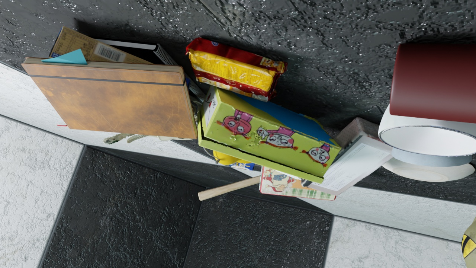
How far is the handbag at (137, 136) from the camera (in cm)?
70.4
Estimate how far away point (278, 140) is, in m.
0.531
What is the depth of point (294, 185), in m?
0.866
